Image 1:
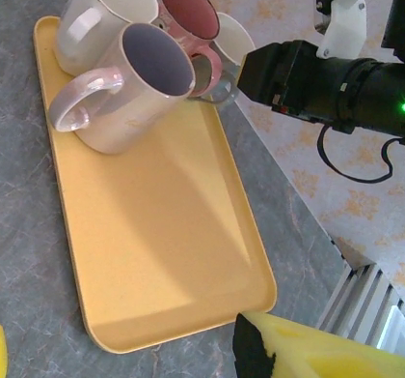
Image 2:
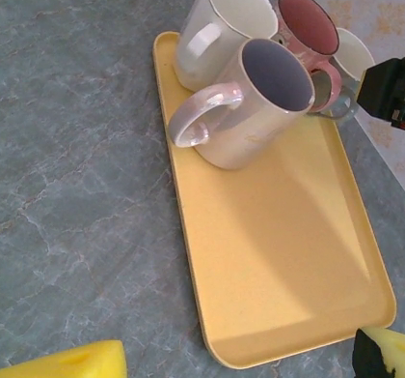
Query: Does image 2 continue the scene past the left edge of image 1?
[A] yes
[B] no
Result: [A] yes
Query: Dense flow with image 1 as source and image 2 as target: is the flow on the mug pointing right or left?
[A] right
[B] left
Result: [A] right
